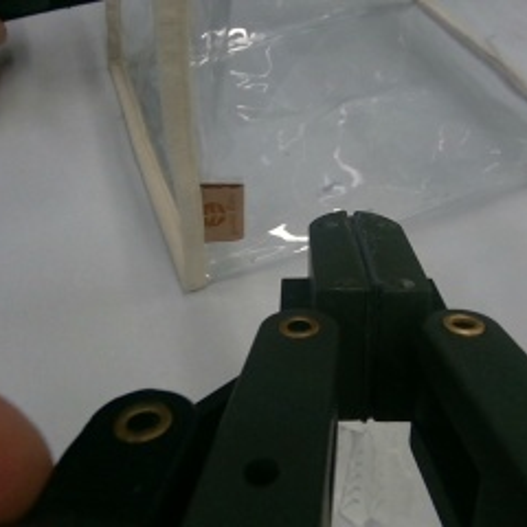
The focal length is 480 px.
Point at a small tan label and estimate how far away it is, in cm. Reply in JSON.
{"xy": [222, 209], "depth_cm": 20.0}
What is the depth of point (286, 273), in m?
0.234
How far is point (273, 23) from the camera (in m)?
0.371
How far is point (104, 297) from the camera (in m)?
0.227
